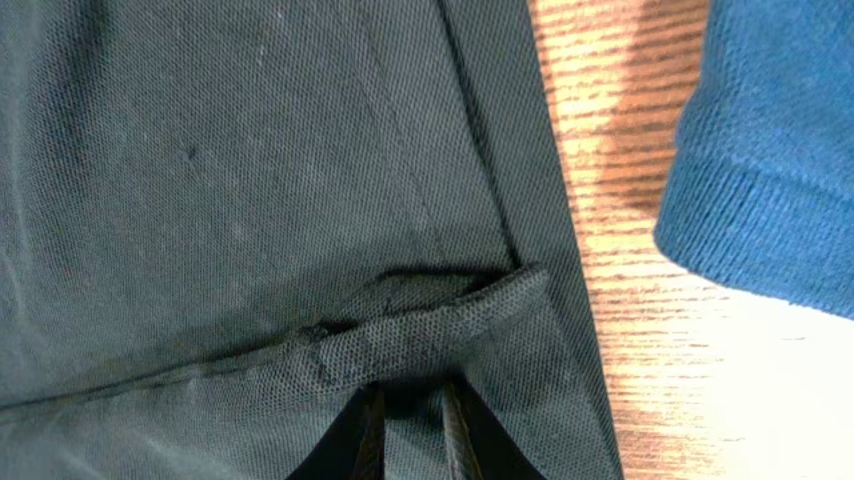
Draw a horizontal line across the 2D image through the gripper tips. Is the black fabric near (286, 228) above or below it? Above
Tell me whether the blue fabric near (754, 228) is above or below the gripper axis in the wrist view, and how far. Up by 44 millimeters
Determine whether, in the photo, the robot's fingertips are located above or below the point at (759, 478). Above
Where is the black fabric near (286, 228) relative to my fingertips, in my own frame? Left by 33 millimeters, up by 30 millimeters, forward by 24 millimeters
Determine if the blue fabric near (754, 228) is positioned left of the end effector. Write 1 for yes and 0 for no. 0
